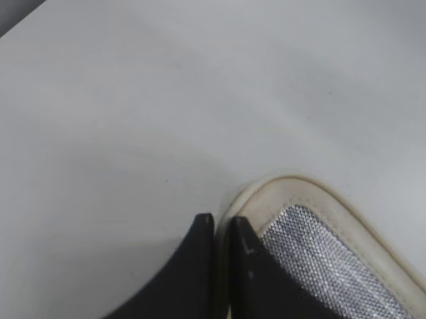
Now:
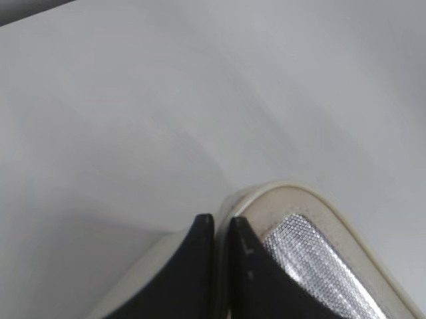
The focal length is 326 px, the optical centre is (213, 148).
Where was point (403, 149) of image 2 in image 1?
[387, 56]
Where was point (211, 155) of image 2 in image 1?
[193, 128]
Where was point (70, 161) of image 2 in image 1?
[58, 179]
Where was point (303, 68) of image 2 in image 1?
[260, 10]
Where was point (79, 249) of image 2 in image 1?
[94, 257]
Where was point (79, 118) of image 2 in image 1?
[52, 136]
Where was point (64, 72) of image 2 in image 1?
[23, 97]
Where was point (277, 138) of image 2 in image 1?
[254, 89]
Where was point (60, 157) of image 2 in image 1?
[46, 178]
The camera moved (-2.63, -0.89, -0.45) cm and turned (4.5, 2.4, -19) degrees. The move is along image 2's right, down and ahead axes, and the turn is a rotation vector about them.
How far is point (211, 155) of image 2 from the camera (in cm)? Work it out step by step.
Match in image 1: (193, 128)
Lens distortion: small
Corrected for the turn = (193, 128) rotated by (-4.5, -2.4, 19) degrees = (183, 145)
Shift in x = 183 - 211 = -28 px
Pixels from centre = 183 - 213 = -30 px
Depth = (focal length * move right - pixels from centre * move ahead) / shift = (326 * (-2.63) - (-30) * (-0.45)) / (-28) = (-857.38 - 13.5) / (-28) = -870.88 / (-28) = 31.1 cm
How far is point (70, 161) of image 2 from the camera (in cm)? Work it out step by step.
Match in image 1: (58, 179)
Lens distortion: small
Corrected for the turn = (58, 179) rotated by (-4.5, -2.4, 19) degrees = (34, 149)
Shift in x = 34 - 70 = -36 px
Pixels from centre = 34 - 213 = -179 px
Depth = (focal length * move right - pixels from centre * move ahead) / shift = (326 * (-2.63) - (-179) * (-0.45)) / (-36) = (-857.38 - 80.55) / (-36) = -937.93 / (-36) = 26.1 cm
